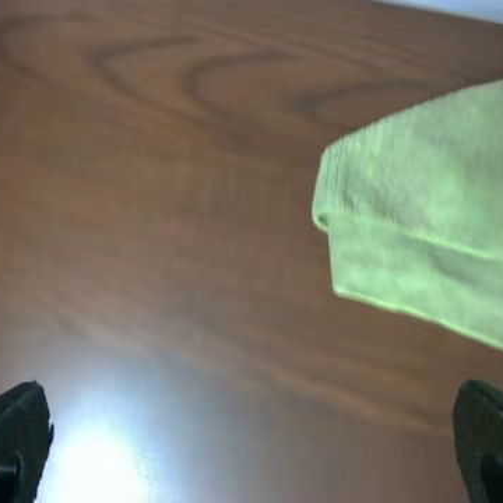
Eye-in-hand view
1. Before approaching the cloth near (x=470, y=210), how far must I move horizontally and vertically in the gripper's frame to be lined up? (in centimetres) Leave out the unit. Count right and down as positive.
17.2, 4.6
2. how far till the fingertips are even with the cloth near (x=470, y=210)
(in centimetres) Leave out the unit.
25.8
